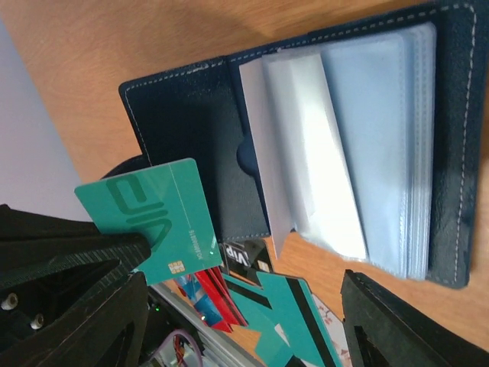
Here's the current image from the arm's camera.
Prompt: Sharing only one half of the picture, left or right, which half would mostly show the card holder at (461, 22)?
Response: right

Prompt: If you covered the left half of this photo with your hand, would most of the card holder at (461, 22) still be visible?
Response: yes

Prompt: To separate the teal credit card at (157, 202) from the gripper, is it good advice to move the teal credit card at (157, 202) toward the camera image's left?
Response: yes

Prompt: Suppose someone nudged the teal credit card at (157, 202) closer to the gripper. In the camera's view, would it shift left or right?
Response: right

